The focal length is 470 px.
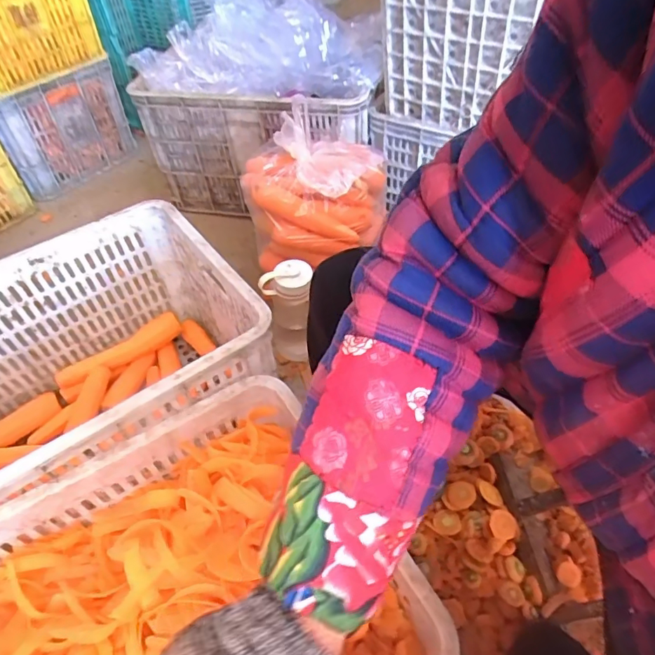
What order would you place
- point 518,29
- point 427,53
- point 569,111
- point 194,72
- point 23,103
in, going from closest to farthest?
point 569,111
point 518,29
point 427,53
point 194,72
point 23,103

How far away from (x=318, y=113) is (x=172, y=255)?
1.355 ft

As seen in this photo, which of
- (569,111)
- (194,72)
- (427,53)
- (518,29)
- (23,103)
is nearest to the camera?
(569,111)

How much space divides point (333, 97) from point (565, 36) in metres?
0.828

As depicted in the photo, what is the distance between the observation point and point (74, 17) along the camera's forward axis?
3.503 feet

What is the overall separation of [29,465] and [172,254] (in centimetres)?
43.1

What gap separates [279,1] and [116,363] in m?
0.875

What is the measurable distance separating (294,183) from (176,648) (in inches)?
27.75

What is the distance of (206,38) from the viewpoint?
0.997 m

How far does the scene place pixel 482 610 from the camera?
62.5 cm

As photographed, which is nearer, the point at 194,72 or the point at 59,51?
the point at 194,72

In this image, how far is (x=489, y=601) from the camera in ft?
2.066

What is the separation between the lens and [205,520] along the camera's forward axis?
0.480 m

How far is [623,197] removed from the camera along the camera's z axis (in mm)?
170

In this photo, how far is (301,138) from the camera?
83.7cm

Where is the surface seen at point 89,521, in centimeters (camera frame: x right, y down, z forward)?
(-27.2, 22.1, 53.8)

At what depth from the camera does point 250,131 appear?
3.315 feet

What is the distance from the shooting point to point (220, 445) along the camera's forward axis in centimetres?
54.2

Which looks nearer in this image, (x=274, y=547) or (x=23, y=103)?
(x=274, y=547)

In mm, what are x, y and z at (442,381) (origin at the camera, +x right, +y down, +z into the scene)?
(64, 30, 263)

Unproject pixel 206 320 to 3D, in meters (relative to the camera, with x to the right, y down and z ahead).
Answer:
(-0.229, -0.014, 0.895)

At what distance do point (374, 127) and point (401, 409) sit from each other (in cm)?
88.6

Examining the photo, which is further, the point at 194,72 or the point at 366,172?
the point at 194,72
